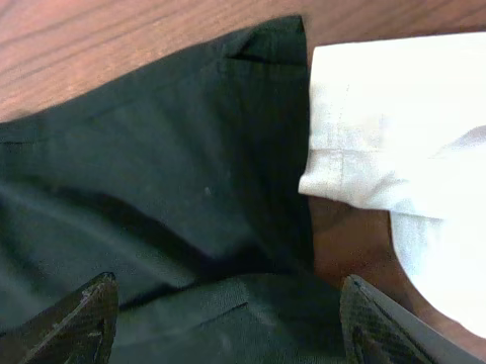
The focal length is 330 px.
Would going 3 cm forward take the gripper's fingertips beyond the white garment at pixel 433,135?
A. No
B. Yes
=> A
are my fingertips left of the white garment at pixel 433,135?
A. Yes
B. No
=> A
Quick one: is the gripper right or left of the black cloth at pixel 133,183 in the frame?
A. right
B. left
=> A
